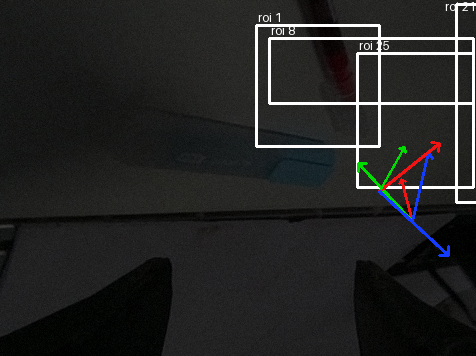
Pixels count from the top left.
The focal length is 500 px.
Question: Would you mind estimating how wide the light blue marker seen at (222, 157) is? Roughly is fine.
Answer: 0.02 meters.

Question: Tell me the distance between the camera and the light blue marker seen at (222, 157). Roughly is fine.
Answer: 0.21 meters.

